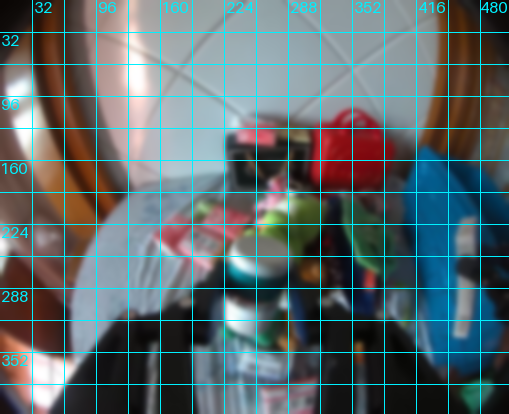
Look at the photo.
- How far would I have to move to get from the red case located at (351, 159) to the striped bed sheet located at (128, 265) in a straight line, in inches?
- I'd say 29.9 inches.
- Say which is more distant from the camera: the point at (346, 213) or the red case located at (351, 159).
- Probably the red case located at (351, 159).
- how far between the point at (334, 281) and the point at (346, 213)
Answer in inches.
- I'd say 5.5 inches.
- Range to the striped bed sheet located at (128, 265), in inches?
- Close to 19.3 inches.
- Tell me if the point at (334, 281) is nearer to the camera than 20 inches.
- yes
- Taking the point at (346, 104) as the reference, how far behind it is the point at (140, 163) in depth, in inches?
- The point at (140, 163) sits 3.6 inches further back.
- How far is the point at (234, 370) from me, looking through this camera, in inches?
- Estimated at 12.4 inches.
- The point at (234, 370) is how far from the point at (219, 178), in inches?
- Close to 24.7 inches.
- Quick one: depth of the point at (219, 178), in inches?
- Its depth is about 28.8 inches.
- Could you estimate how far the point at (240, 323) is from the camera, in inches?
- Close to 4.2 inches.
